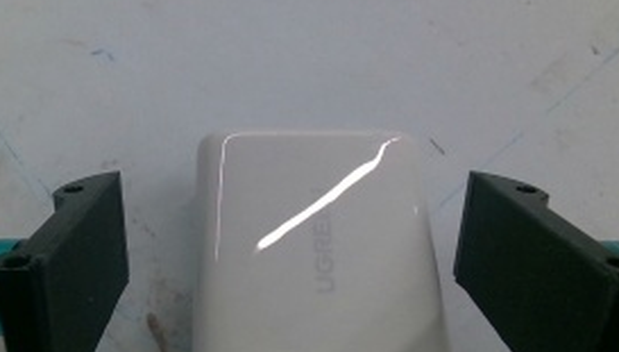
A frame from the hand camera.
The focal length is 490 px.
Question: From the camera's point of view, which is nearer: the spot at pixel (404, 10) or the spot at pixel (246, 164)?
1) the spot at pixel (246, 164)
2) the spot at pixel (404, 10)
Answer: 1) the spot at pixel (246, 164)

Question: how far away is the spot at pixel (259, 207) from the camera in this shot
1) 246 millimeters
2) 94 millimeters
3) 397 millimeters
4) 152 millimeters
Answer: 2) 94 millimeters

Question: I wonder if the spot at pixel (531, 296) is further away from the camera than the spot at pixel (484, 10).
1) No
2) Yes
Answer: 1) No

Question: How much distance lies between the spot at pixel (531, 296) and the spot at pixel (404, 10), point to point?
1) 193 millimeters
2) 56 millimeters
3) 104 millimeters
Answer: 3) 104 millimeters

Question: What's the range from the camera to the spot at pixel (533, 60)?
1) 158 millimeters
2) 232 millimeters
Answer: 1) 158 millimeters

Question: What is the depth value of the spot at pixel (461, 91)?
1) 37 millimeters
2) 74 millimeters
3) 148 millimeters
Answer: 3) 148 millimeters

